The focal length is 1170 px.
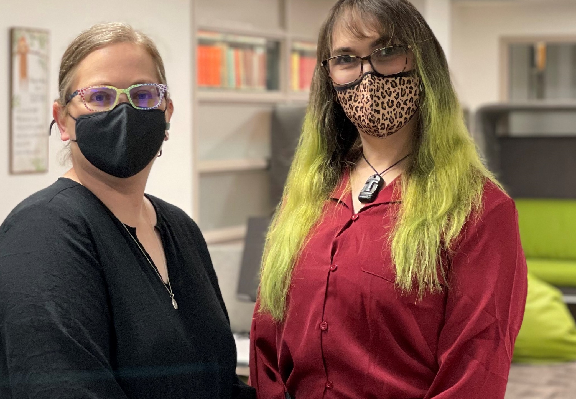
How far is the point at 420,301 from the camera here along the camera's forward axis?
1940mm

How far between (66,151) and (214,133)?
5.48 metres

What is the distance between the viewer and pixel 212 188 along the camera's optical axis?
750 cm

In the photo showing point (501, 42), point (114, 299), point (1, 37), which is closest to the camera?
point (114, 299)

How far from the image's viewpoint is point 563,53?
1070 centimetres

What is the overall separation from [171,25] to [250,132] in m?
1.36

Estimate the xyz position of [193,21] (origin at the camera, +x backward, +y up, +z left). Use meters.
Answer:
(-6.99, 1.06, 0.57)

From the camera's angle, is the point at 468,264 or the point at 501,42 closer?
the point at 468,264

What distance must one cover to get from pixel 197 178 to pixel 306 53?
2.08 meters

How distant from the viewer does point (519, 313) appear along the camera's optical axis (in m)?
1.99

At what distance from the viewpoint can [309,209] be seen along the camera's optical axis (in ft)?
7.06

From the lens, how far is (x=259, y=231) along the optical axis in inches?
215

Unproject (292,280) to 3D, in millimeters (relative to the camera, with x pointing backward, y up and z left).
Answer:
(-2084, -143, -8)

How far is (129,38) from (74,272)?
0.42 meters

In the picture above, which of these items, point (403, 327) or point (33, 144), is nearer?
point (403, 327)

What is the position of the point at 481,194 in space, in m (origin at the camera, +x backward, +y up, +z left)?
(-1.99, 0.01, -0.32)

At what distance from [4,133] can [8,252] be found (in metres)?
3.78

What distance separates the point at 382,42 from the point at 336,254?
0.38 m

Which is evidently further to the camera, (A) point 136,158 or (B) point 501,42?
(B) point 501,42

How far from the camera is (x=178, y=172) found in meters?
6.84

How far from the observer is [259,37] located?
8030mm

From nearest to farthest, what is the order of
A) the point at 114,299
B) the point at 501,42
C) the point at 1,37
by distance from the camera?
1. the point at 114,299
2. the point at 1,37
3. the point at 501,42

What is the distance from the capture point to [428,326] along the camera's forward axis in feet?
6.43
